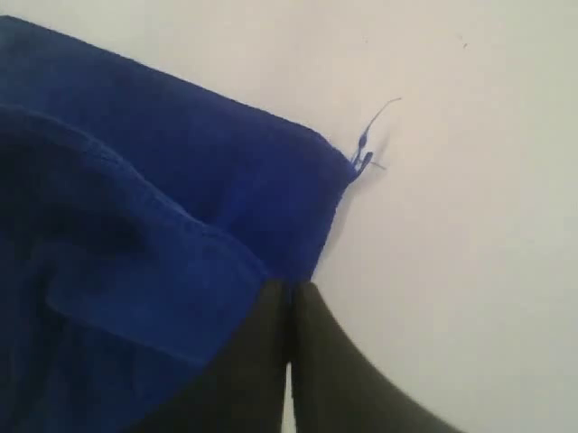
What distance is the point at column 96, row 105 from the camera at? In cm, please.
It's 29.6 centimetres away.
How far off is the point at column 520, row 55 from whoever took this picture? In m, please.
Roughly 0.288 metres from the viewpoint.
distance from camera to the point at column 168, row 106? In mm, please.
About 294 millimetres.
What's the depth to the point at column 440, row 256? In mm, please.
262 millimetres or so.
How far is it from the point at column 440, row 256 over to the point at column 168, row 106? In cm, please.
That's roughly 19.5 centimetres.
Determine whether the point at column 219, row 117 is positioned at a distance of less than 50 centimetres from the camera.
Yes
